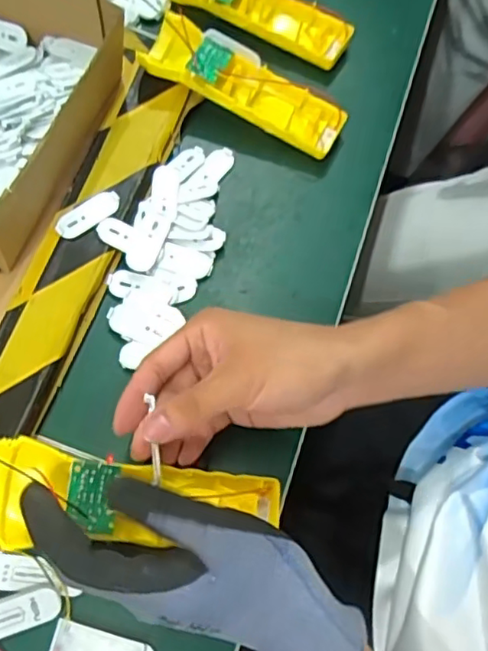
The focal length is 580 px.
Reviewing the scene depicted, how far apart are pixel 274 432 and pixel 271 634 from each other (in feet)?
0.39

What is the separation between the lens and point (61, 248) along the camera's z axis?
0.40 m

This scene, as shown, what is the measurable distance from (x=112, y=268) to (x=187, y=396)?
14.6 centimetres

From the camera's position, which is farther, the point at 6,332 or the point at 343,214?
the point at 343,214

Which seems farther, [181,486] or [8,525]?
[181,486]

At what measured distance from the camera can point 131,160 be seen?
1.446 ft

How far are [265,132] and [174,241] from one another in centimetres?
12.0

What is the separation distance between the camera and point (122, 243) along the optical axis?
0.41 m

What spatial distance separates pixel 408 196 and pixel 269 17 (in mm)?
265

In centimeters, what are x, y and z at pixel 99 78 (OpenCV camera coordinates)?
(-10.7, -18.0, 42.2)

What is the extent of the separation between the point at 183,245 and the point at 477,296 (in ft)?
0.63

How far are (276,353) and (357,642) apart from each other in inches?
5.80

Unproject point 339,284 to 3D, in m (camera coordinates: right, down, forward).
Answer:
(0.067, -0.028, 0.430)

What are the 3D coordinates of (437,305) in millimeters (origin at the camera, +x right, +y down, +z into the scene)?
(113, -11, 366)

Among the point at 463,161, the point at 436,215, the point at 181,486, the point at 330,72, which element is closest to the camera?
the point at 181,486

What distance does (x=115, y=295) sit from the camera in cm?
40.3

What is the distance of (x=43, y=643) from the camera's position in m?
0.31

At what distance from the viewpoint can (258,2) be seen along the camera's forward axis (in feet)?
1.65

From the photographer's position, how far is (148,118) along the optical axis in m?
0.45

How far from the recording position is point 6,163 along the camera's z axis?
1.289 feet

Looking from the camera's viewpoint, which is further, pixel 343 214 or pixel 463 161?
pixel 463 161

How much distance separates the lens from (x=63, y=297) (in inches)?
15.22

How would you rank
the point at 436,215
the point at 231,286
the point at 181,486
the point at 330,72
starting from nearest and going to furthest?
the point at 181,486
the point at 231,286
the point at 330,72
the point at 436,215
